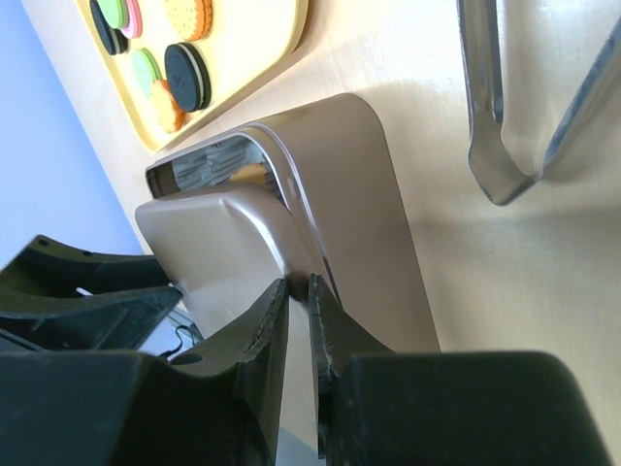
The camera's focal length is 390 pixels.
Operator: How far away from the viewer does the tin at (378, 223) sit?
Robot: 167mm
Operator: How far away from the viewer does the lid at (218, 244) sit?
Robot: 175mm
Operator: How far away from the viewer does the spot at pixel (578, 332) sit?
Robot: 140mm
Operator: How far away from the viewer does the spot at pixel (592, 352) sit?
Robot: 140mm
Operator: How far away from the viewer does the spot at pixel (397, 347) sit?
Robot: 181mm
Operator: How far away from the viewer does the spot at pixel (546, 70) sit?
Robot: 113mm
